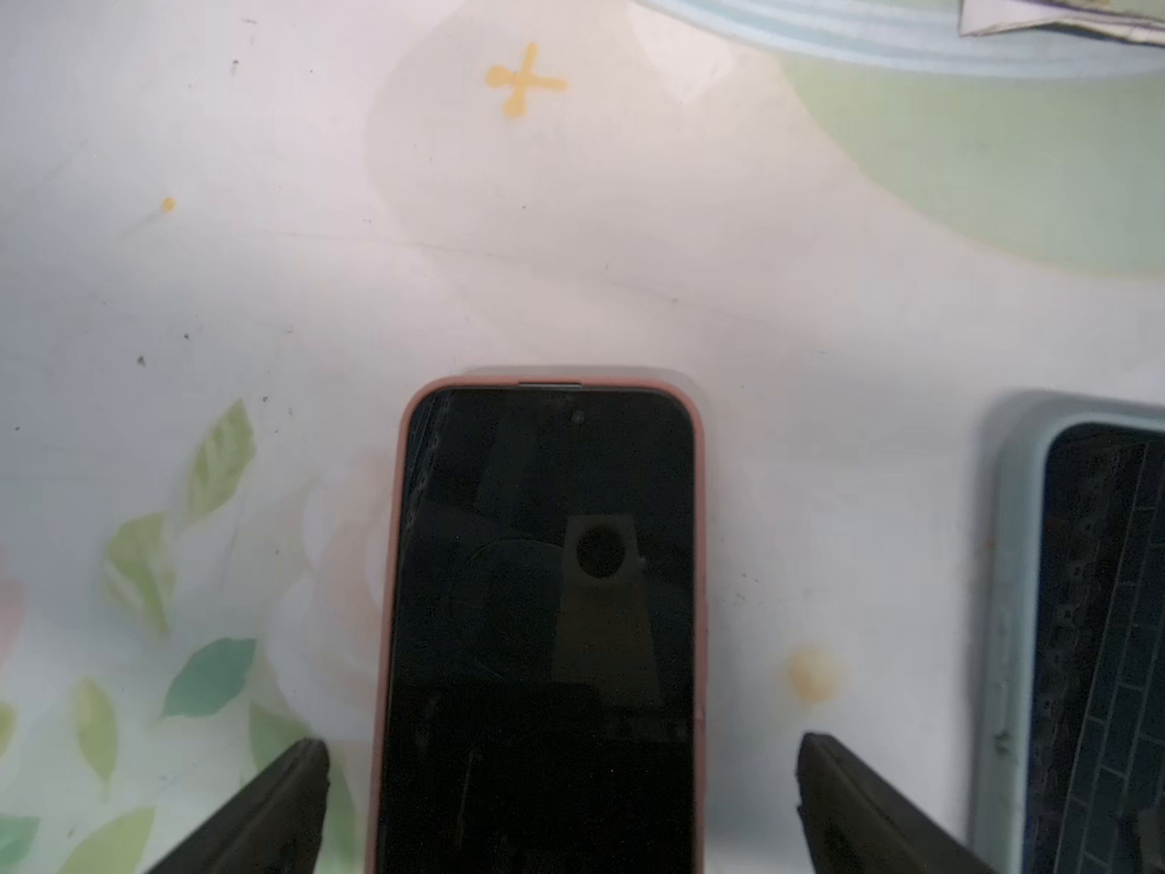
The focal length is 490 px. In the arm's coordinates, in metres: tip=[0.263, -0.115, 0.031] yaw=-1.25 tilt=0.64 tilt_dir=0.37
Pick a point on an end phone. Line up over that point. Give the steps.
End phone: pixel (545, 606)
Spot straight below the gripper: (565, 716)
Gap right in the picture ≈ -0.004 m
Gap up in the picture ≈ 0.022 m
Picture right, in the arm's axes = (cos(yaw), sin(yaw)) = (cos(-1.25), sin(-1.25)) = (0.315, -0.949)
Picture up, in the arm's axes = (-sin(yaw), cos(yaw)) = (0.949, 0.315)
Move = gap right * picture right + gap up * picture up = -0.004 * (0.315, -0.949) + 0.022 * (0.949, 0.315) = (0.020, 0.011) m
Goal = tip + move = (0.263, -0.115) + (0.020, 0.011) = (0.283, -0.104) m
Length of the move = sqrt(0.020^2 + 0.011^2) = 0.023 m
Lined up already (within 0.02 m)? 0.023 >= 0.02, so no
